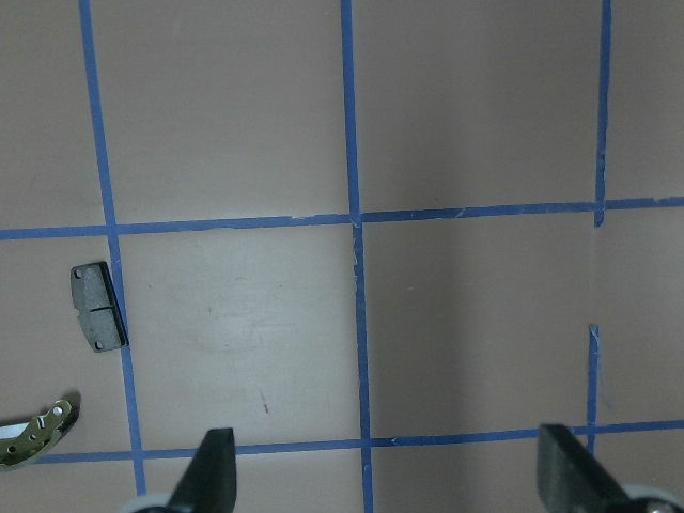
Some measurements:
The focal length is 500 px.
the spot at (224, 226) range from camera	48.5 cm
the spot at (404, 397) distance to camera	51.7 cm
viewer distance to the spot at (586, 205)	49.0 cm
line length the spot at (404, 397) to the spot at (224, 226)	25.4 cm
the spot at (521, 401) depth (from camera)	52.0 cm
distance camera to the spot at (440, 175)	48.2 cm
